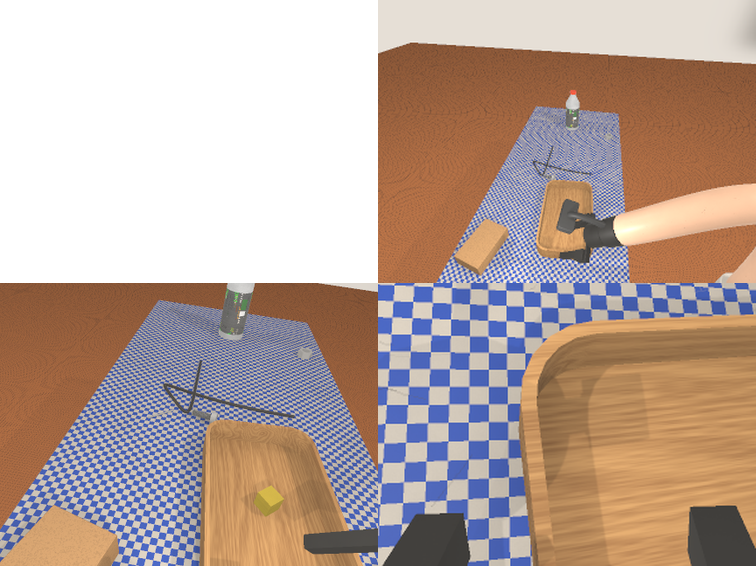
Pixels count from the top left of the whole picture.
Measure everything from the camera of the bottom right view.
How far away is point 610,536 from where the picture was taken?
21.1cm

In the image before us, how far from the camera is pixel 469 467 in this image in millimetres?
215

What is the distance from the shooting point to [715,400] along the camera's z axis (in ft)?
0.773

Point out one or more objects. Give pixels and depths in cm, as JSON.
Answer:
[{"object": "tray", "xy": [747, 447], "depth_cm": 23.1}]

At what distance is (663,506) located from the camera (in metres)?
0.218

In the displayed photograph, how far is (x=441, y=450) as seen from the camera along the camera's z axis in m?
0.216

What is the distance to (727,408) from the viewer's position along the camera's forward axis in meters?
0.235

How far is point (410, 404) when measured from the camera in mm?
220
